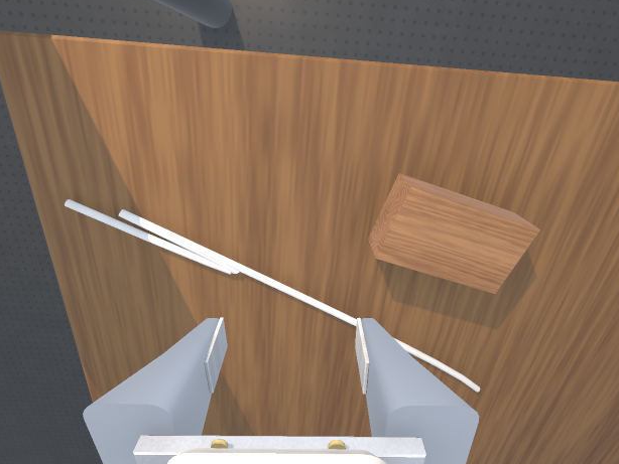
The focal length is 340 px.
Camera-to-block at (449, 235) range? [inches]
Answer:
roughly 8.7 inches
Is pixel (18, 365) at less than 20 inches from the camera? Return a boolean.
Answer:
false
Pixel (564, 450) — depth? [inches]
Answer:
roughly 14.6 inches
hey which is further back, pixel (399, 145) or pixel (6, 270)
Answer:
pixel (6, 270)
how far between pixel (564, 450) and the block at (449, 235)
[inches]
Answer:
roughly 13.3 inches
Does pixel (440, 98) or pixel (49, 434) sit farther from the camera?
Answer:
pixel (49, 434)
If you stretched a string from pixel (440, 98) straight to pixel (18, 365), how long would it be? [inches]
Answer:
roughly 69.1 inches
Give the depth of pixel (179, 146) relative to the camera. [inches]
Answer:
roughly 8.6 inches
